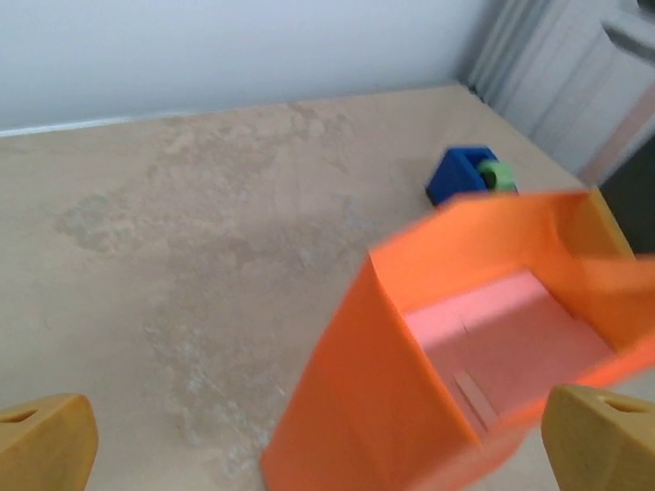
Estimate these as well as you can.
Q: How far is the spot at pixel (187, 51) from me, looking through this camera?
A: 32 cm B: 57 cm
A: B
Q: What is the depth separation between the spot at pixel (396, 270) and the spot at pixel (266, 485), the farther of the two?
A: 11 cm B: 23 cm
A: A
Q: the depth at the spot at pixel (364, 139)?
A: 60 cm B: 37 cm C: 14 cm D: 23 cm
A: A
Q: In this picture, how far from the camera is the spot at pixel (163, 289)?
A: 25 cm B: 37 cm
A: B
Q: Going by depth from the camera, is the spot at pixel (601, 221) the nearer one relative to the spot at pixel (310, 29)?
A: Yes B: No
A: A
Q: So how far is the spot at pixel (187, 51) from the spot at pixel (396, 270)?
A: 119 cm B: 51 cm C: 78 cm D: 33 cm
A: B
